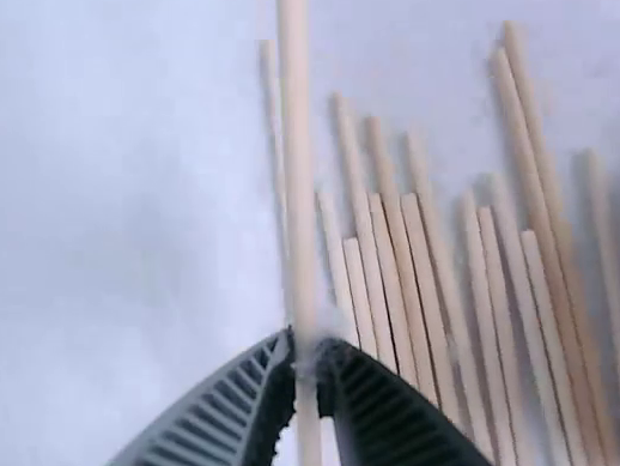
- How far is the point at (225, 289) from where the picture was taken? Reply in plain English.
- The point at (225, 289) appears at a camera distance of 0.195 m.
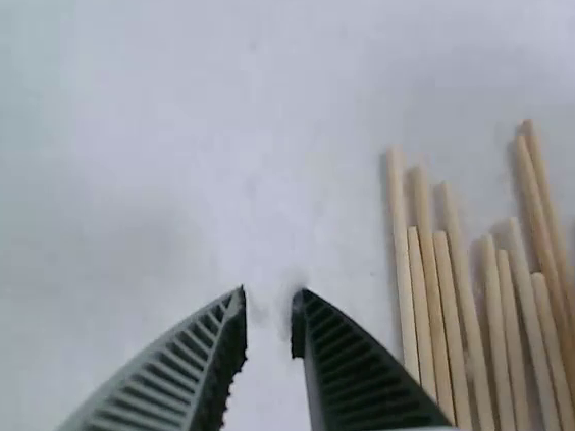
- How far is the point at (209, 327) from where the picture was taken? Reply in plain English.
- The point at (209, 327) appears at a camera distance of 0.110 m.
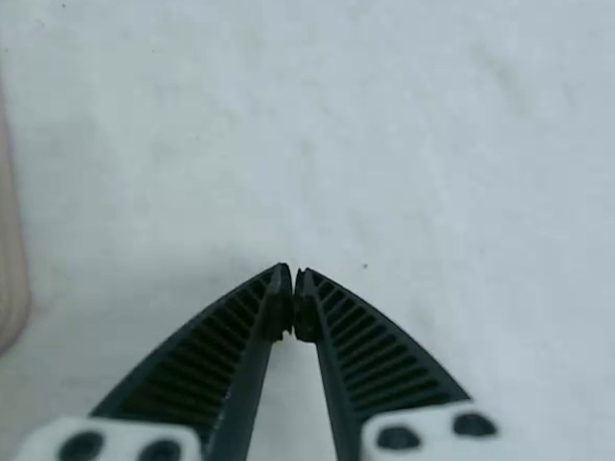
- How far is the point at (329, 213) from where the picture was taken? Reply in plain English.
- The point at (329, 213) appears at a camera distance of 0.139 m.
